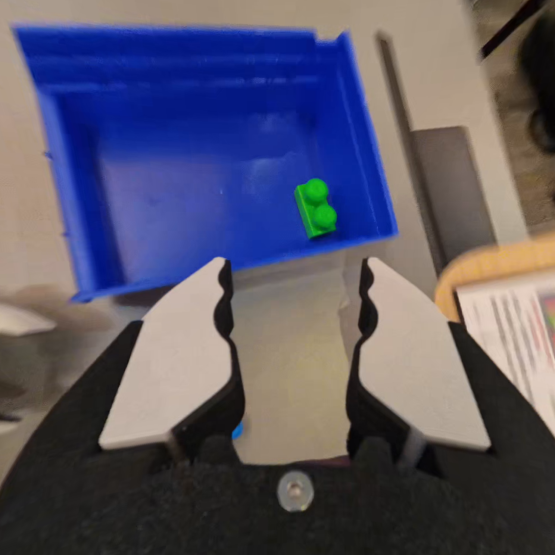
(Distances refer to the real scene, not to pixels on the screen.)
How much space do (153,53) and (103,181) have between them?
0.447 feet

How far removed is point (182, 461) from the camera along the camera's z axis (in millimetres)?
66

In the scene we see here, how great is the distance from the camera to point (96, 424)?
65 mm

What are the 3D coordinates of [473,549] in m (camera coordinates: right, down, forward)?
(0.028, 0.039, 0.040)

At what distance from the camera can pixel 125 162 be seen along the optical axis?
34.6 centimetres

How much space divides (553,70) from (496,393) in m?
2.023

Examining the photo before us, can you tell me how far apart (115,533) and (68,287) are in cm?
33.5

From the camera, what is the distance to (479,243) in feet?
1.380

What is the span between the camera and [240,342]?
345mm

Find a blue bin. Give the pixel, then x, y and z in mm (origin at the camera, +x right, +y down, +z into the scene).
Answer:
[68,172], at (-184, -93, 285)

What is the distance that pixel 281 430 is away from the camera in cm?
33.8

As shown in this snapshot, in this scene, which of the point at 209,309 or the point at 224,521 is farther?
the point at 209,309

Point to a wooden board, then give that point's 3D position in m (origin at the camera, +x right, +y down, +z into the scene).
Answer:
[522,253], at (0.186, -0.017, 0.214)

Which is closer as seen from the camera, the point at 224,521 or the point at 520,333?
the point at 224,521

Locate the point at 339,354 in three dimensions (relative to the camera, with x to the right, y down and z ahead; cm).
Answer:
(7.8, 9.5, 36.3)

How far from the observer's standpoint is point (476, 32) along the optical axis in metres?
1.414

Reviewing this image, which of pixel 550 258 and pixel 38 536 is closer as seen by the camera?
pixel 38 536

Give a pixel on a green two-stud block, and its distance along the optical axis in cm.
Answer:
(316,209), 35.2 cm

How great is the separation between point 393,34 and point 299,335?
45.5 centimetres

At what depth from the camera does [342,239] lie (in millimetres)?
374
